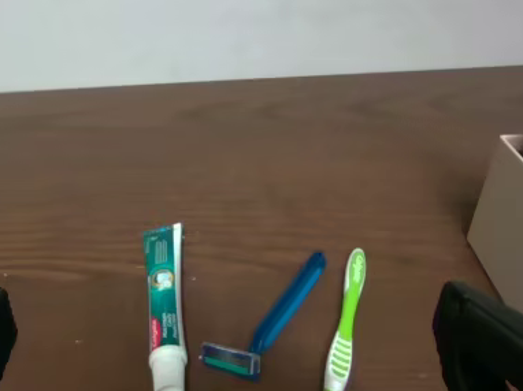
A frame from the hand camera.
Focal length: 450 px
Question: How far away along the pointing direction is the toothbrush at pixel 338,367 from the gripper fingertips?
Answer: The toothbrush at pixel 338,367: 99 millimeters.

Question: I need to center on the toothbrush at pixel 338,367. Shift left or right?
Answer: Right, no doubt.

Question: Going by the picture from the wrist, should the gripper shift up or shift down to point at the toothbrush at pixel 338,367?
Answer: Camera frame says down.

